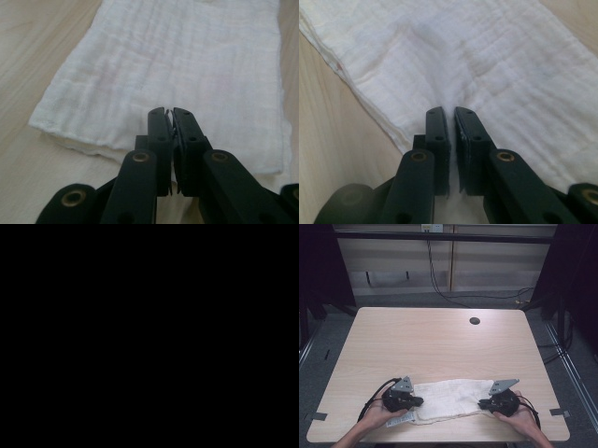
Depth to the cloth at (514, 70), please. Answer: 131 millimeters
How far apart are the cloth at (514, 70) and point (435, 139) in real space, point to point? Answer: 80 millimeters
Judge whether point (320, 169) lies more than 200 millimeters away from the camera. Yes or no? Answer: no
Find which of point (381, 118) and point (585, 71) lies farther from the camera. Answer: point (585, 71)
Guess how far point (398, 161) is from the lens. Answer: 107 millimeters
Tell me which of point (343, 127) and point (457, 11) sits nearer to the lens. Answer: point (343, 127)
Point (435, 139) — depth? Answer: 76 millimeters
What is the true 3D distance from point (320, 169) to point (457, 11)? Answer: 138 millimeters
